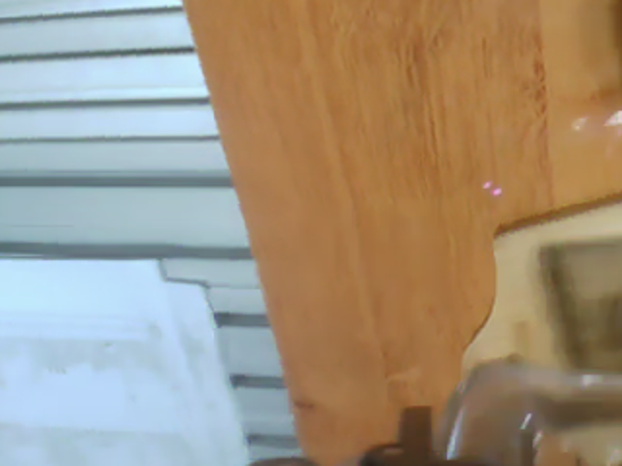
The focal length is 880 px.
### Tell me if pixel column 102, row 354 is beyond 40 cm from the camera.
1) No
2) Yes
2

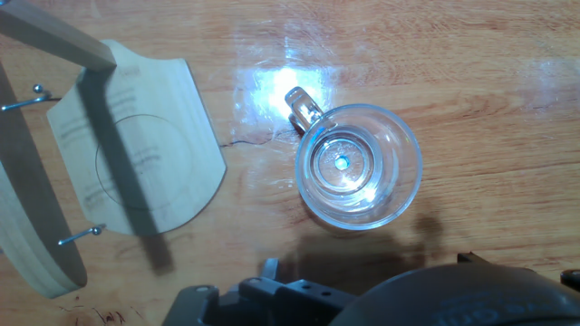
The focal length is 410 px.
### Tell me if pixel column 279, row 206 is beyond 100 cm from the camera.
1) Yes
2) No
2

